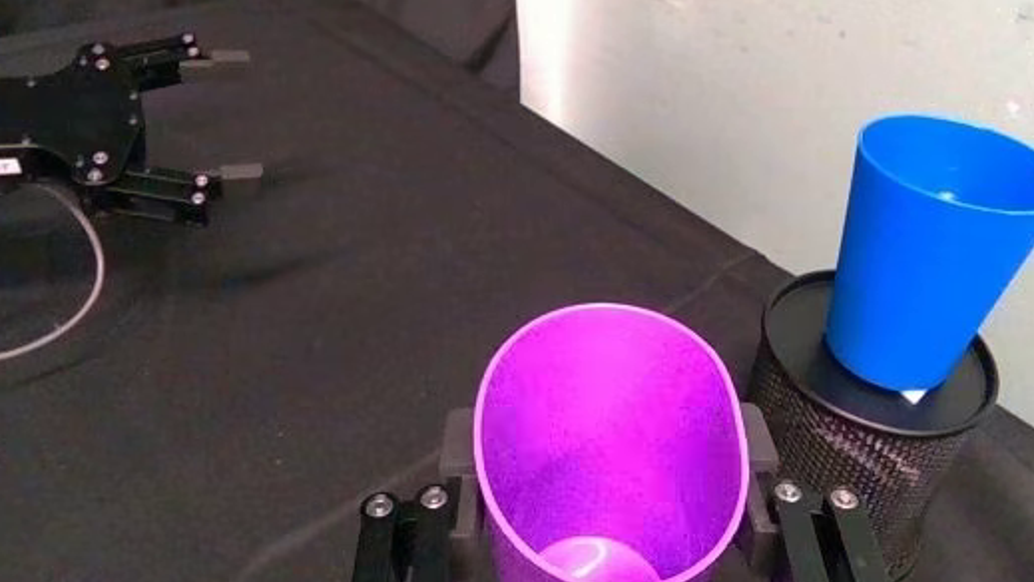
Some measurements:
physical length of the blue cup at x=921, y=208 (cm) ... 9.4
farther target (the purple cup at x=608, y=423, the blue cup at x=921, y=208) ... blue cup
